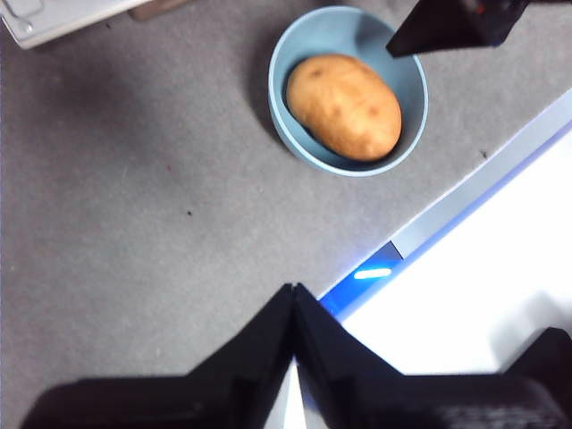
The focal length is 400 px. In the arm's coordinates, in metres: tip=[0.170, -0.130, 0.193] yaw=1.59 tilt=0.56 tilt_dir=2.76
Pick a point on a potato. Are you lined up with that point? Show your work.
Potato: at (336, 96)
Spot straight below the gripper: (235, 292)
Offset right in the picture ~ 0.064 m
Offset up in the picture ~ 0.137 m
Picture right, in the arm's axes = (cos(yaw), sin(yaw)) = (cos(1.59), sin(1.59)) = (-0.019, 1.000)
Picture up, in the arm's axes = (-sin(yaw), cos(yaw)) = (-1.000, -0.019)
Move = offset right * picture right + offset up * picture up = 0.064 * (-0.019, 1.000) + 0.137 * (-1.000, -0.019) = (-0.138, 0.061) m
Goal = tip + move = (0.170, -0.130) + (-0.138, 0.061) = (0.032, -0.069) m
Distance to move = sqrt((-0.138)**2 + 0.061**2) = 0.151 m
Lined up (within 0.02 m)? 0.151 >= 0.02, so no
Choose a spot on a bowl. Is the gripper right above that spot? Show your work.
Bowl: at (346, 30)
Spot straight below the gripper: (235, 292)
Offset right in the picture ~ 0.076 m
Offset up in the picture ~ 0.194 m
Picture right, in the arm's axes = (cos(yaw), sin(yaw)) = (cos(1.59), sin(1.59)) = (-0.019, 1.000)
Picture up, in the arm's axes = (-sin(yaw), cos(yaw)) = (-1.000, -0.019)
Move = offset right * picture right + offset up * picture up = 0.076 * (-0.019, 1.000) + 0.194 * (-1.000, -0.019) = (-0.195, 0.072) m
Goal = tip + move = (0.170, -0.130) + (-0.195, 0.072) = (-0.025, -0.058) m
Distance to move = sqrt((-0.195)**2 + 0.072**2) = 0.208 m
Lined up (within 0.02 m)? 0.208 >= 0.02, so no
